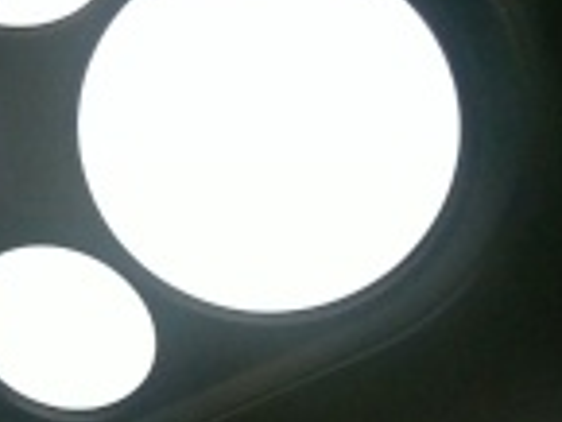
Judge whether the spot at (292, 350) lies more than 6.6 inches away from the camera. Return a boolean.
False

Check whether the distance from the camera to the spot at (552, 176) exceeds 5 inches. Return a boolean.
False

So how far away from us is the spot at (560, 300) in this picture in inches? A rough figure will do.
Close to 3 inches.

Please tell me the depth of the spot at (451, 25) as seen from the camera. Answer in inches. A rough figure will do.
Estimated at 3 inches.

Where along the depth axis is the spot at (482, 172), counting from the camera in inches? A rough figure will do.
Around 3 inches.

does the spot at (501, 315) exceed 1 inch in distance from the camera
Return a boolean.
True

